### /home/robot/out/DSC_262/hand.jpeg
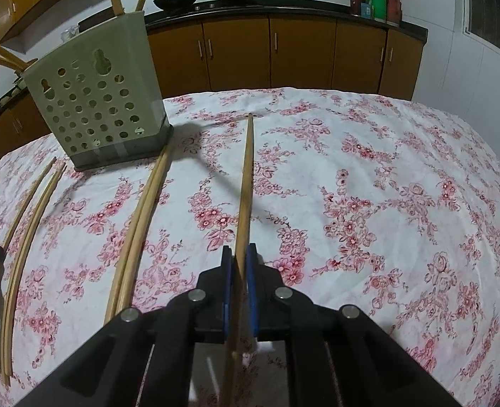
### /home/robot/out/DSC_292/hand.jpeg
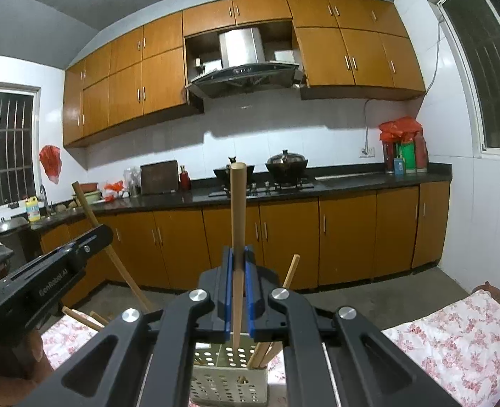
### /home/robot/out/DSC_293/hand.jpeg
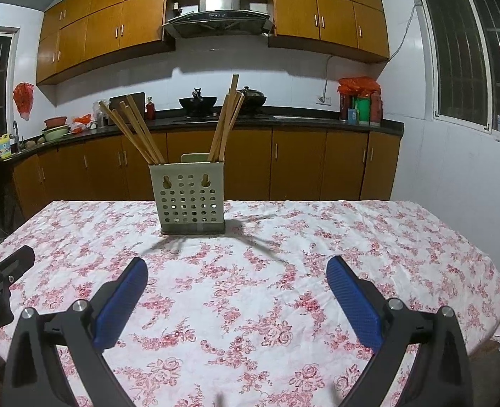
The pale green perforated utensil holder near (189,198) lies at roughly 0.382 m from the camera.
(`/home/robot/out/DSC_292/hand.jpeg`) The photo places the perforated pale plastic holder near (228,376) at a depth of 0.206 m.
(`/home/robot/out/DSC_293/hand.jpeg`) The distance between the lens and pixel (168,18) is 1.276 m.
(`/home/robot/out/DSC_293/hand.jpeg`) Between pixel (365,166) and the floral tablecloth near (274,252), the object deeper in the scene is pixel (365,166).
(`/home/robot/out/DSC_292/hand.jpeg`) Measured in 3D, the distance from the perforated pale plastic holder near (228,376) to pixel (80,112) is 2.472 m.
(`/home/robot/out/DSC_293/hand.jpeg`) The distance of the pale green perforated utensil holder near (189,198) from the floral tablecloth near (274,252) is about 0.177 m.
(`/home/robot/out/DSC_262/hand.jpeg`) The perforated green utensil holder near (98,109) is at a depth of 0.152 m.
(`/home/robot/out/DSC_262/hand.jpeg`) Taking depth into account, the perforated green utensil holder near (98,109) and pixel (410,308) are 0.293 m apart.
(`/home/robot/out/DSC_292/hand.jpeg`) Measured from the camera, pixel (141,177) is 1.968 m away.
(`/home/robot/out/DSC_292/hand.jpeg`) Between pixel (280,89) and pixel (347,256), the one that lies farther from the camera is pixel (280,89).
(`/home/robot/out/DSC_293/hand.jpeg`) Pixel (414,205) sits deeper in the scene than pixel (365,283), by 0.477 m.
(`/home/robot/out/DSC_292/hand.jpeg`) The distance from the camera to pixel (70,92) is 1.558 m.
